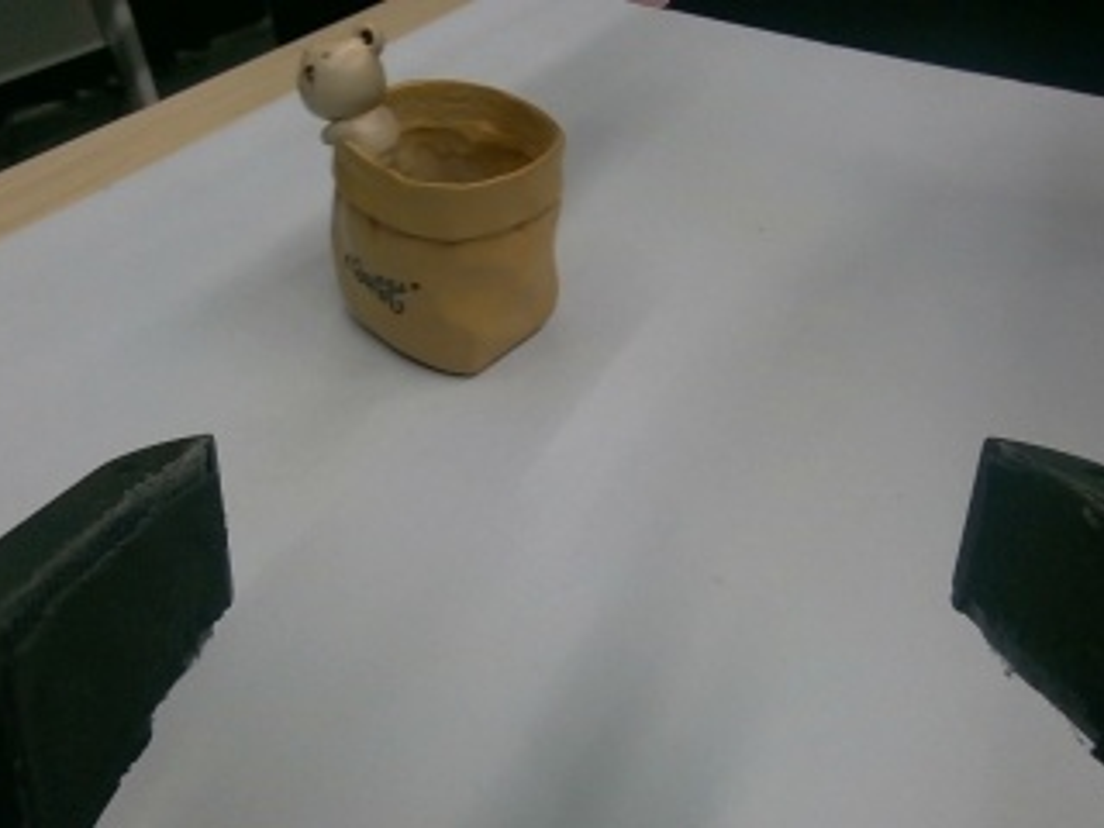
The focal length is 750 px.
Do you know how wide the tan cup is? 0.075 metres.
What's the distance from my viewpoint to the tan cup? 0.224 metres.
